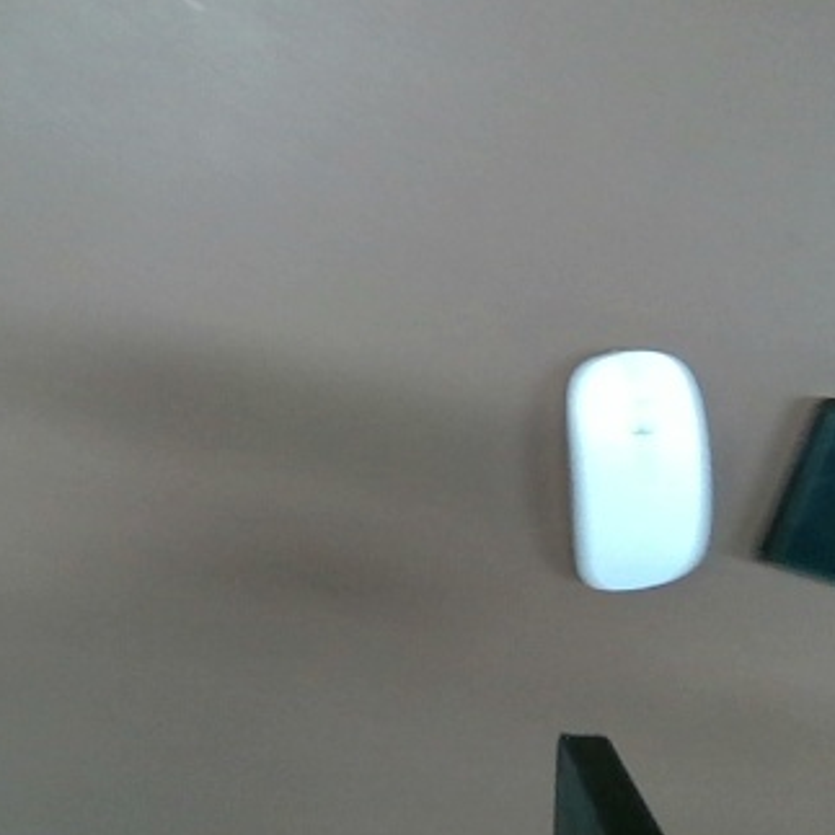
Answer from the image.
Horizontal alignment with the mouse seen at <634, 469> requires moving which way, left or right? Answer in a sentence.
The side of the gripper that the mouse seen at <634, 469> is on is the right.
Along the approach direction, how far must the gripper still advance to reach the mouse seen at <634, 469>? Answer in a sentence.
Looking down the gripper's axis, the fingertips are behind the mouse seen at <634, 469> by 290mm.
